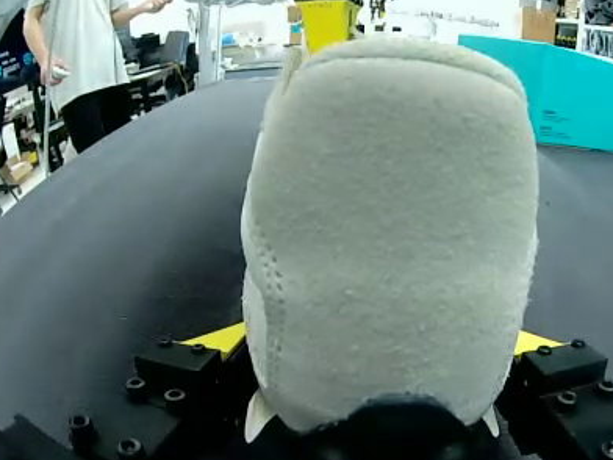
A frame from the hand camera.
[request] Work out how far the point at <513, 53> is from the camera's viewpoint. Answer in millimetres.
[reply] 355 millimetres.
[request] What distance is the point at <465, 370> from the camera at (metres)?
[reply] 0.058 metres.
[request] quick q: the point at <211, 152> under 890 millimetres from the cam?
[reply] Yes.
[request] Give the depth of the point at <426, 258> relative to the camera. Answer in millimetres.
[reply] 56 millimetres.
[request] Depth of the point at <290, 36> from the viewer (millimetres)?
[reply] 3849 millimetres.
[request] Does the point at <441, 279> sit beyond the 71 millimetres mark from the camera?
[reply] No.
